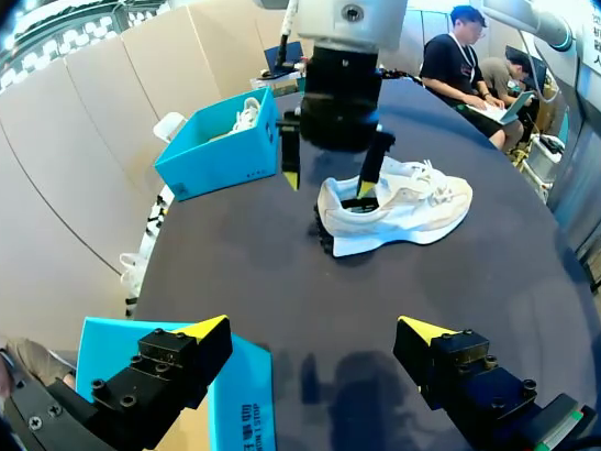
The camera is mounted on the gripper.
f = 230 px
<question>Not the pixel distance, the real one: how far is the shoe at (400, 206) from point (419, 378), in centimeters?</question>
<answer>26.5 centimeters</answer>
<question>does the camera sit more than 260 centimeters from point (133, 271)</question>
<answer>nope</answer>
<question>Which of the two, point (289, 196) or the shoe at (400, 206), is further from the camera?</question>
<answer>point (289, 196)</answer>
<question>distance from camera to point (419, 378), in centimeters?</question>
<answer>7.2 centimeters</answer>
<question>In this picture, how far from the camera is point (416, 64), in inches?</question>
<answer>62.3 inches</answer>
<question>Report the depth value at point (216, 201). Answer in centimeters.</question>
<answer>55.9 centimeters</answer>
